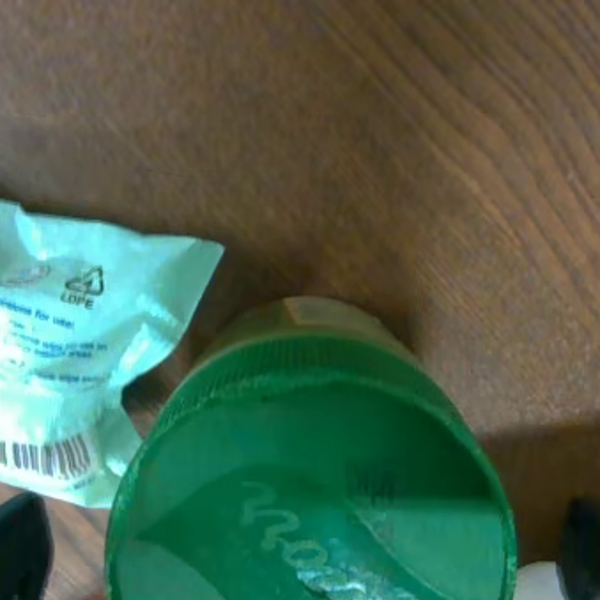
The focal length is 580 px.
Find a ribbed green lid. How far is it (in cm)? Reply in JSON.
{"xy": [314, 521], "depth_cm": 9.0}
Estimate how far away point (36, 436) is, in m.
0.13
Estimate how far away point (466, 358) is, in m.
0.17
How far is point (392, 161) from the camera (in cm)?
16.5
